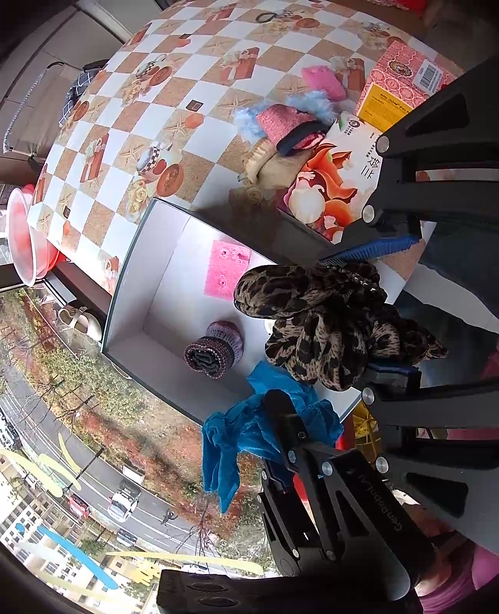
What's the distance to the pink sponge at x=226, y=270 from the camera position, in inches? It's 11.1 inches away.
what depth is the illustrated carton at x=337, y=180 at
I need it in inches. Roughly 8.1 inches from the viewpoint.
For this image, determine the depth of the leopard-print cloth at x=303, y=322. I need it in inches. Roughly 3.4 inches.
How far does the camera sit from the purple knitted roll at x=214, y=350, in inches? I'd say 10.2 inches.
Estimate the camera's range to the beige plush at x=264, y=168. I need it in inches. Estimated at 9.4 inches.
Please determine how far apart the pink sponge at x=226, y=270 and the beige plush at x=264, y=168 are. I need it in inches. Looks like 5.2 inches.
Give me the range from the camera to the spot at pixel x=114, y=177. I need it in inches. Around 11.7 inches.
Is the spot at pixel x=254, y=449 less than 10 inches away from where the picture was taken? Yes
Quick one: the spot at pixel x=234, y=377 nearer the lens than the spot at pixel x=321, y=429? No
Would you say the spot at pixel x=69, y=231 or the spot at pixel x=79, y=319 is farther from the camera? I'd go with the spot at pixel x=79, y=319.
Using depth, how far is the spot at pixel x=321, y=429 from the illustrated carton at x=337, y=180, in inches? About 8.7 inches.
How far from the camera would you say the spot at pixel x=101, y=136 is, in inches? 11.0 inches.
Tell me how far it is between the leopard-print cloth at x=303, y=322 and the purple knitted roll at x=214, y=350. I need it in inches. I'd say 7.5 inches.
